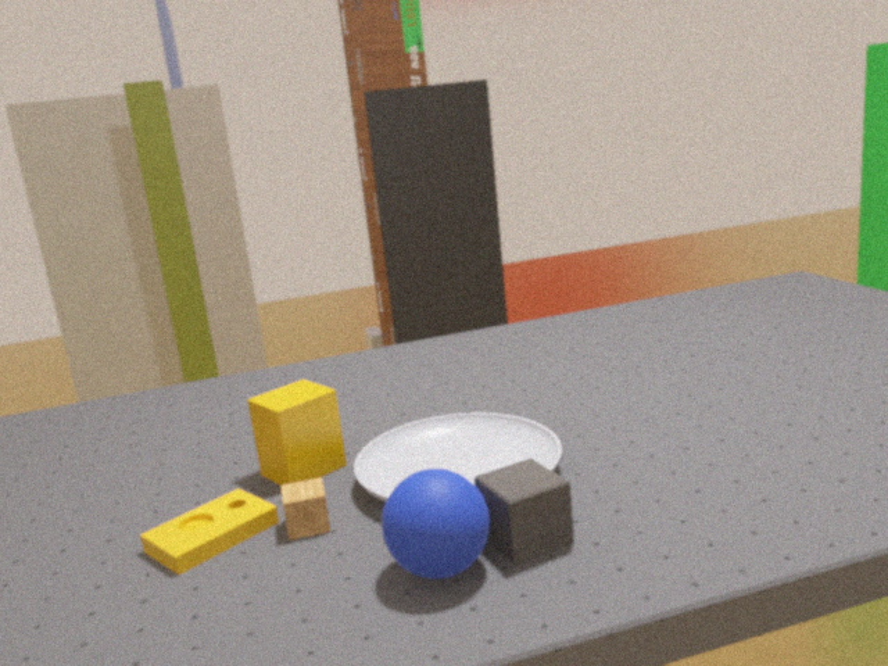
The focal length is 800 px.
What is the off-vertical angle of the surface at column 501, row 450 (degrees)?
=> 88 degrees.
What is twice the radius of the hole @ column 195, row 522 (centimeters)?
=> 2.1cm.
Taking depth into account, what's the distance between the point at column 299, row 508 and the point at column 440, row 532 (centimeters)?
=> 11.5cm.
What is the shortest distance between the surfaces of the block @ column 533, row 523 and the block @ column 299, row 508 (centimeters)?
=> 9.1cm.
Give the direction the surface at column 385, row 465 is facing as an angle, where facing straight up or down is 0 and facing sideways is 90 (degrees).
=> 23 degrees.
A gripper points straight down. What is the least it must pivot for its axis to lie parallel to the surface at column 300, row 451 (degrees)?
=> 0 degrees.
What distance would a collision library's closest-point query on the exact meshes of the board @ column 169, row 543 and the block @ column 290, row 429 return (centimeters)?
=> 3.0cm.
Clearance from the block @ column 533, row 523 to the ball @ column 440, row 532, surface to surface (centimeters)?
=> 0.5cm.
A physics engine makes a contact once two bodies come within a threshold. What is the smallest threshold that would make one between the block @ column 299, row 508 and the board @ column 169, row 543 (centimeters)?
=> 0.5cm.
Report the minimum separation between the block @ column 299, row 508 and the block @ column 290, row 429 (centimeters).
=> 4.0cm.
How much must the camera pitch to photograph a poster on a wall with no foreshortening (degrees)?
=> 16 degrees.
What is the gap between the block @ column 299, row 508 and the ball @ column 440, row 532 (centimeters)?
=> 5.5cm.
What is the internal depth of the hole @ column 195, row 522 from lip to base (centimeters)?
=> 0.4cm.
